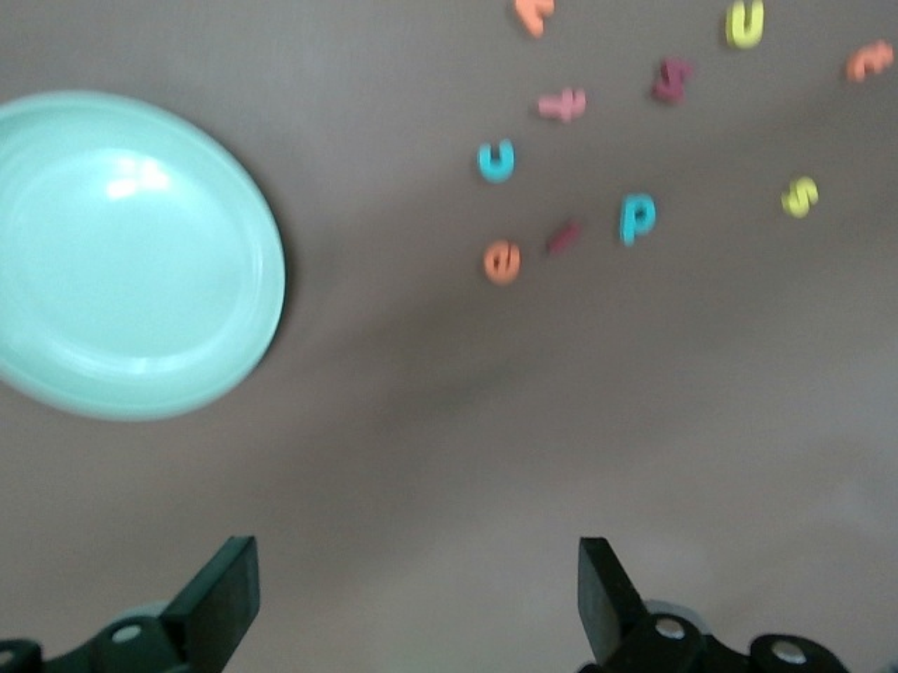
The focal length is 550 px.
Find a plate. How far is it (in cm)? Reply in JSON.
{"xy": [142, 253], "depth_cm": 35.0}
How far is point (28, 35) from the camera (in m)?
0.306
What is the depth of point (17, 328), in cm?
34.2
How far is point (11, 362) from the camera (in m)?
0.340
